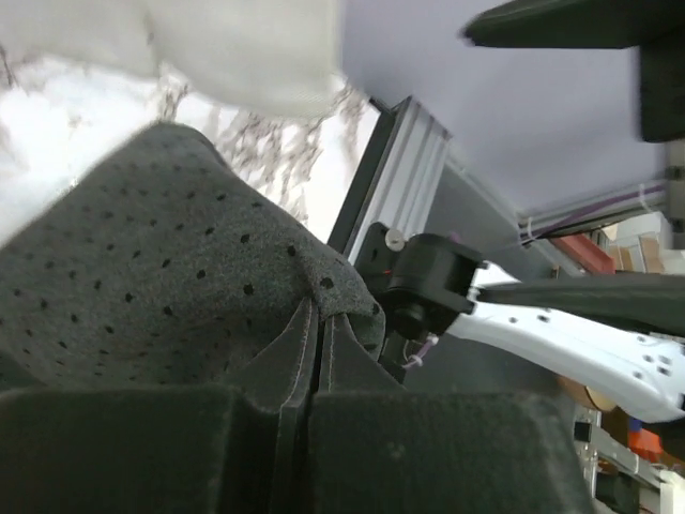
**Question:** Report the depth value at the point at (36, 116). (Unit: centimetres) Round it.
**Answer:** About 33 centimetres.

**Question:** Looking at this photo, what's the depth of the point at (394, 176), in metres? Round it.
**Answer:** About 0.56 metres.

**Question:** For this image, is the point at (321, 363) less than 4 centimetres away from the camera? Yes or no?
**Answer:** No.

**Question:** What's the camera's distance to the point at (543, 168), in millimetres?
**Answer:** About 610 millimetres.

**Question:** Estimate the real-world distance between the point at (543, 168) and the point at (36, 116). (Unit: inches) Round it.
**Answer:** About 24 inches.

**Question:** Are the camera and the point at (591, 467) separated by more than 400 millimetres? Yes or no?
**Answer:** Yes.

